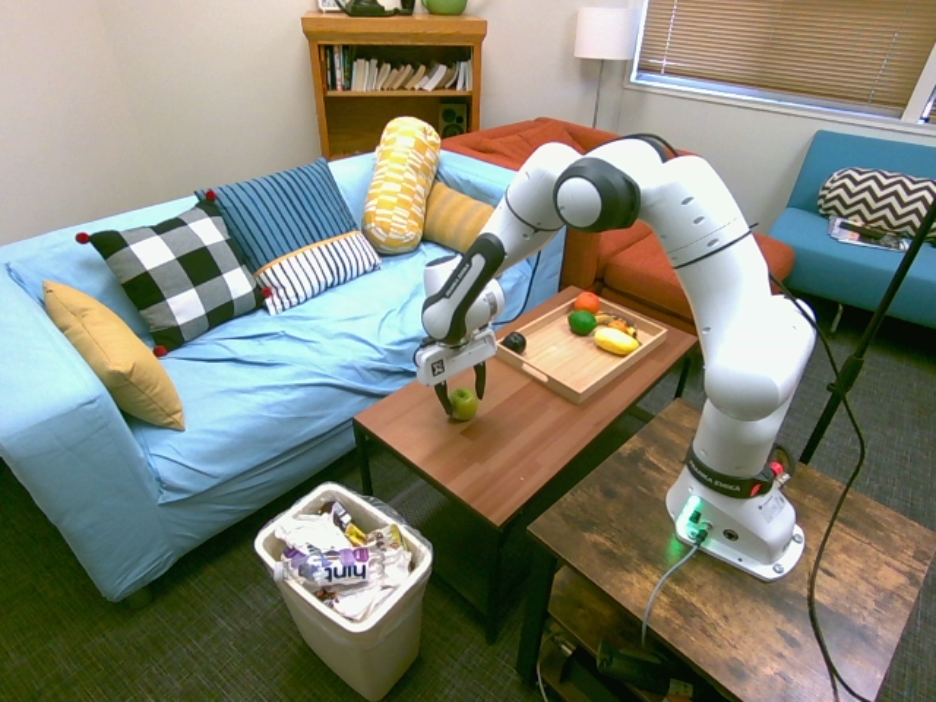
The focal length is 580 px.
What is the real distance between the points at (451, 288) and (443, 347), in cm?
22.3
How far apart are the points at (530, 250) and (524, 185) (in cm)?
11.2
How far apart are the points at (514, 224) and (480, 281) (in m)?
0.11
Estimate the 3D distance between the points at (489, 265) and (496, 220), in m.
0.08
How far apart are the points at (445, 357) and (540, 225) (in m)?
0.41
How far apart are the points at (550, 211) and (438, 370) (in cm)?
45.7
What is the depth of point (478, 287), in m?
1.00
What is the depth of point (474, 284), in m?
1.00
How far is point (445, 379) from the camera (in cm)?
126.0
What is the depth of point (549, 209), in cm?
90.9
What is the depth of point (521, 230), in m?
0.94
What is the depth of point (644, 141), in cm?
84.0
